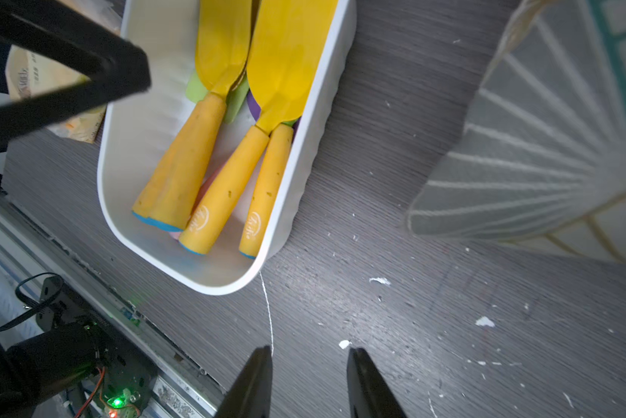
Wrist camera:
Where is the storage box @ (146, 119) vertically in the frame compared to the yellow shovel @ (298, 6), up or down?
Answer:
down
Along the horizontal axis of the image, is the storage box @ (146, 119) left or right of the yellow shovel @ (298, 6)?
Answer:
left
